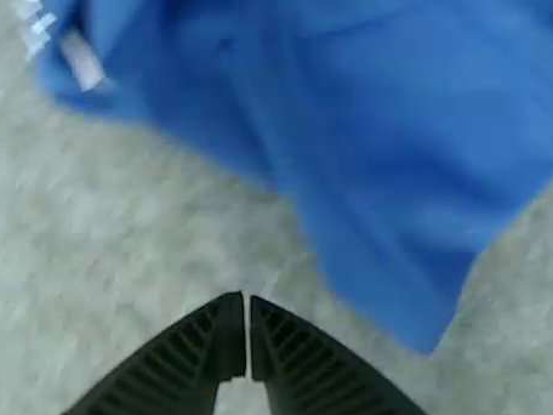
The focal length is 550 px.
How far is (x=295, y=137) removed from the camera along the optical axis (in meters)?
0.21

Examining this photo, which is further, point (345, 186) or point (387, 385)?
point (345, 186)

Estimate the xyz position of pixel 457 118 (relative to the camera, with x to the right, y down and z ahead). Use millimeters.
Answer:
(66, -33, 201)

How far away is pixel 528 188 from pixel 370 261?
0.203ft

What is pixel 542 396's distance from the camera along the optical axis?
20.4 centimetres

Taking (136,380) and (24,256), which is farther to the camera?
(24,256)

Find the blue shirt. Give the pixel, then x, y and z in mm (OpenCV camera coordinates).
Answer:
(399,106), at (46, -38, 205)

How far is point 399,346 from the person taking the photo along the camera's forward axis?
212 millimetres

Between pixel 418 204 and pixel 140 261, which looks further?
pixel 140 261

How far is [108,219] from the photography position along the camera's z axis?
0.23 metres

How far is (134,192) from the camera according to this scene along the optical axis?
22.6 centimetres

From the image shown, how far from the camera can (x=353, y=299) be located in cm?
21.0

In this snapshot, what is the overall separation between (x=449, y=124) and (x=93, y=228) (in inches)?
5.83

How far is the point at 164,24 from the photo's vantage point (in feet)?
0.69

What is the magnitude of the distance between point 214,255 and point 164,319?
3.5 cm

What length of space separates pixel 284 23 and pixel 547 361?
160 mm

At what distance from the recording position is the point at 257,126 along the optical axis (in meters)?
0.21

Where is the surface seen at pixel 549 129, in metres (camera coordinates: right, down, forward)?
(0.097, -0.028, 0.195)
